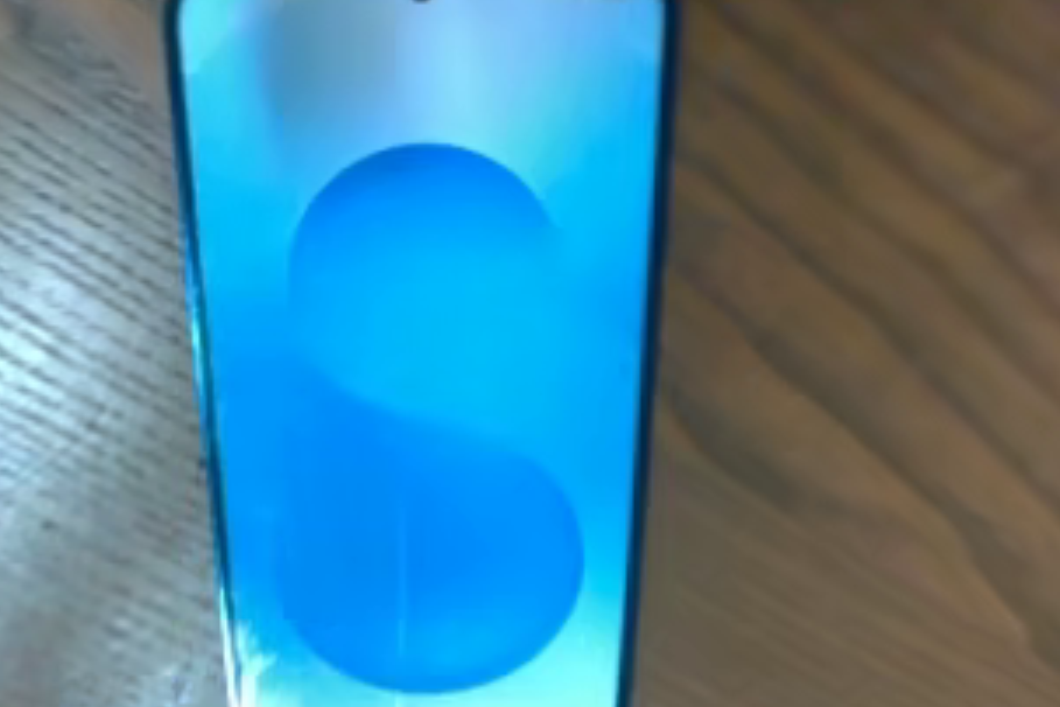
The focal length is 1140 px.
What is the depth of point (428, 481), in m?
0.195
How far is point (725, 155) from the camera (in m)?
0.185
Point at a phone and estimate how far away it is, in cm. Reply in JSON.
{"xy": [421, 99], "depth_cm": 16.9}
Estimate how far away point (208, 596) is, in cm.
21.3
